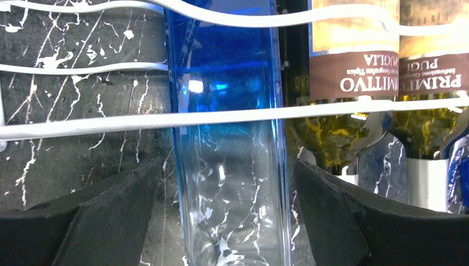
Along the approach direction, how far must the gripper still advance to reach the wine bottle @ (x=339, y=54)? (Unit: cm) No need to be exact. 4cm
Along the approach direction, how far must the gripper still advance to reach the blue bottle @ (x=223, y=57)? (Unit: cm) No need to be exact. 8cm
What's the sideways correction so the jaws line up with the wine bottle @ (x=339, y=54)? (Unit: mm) right 66mm
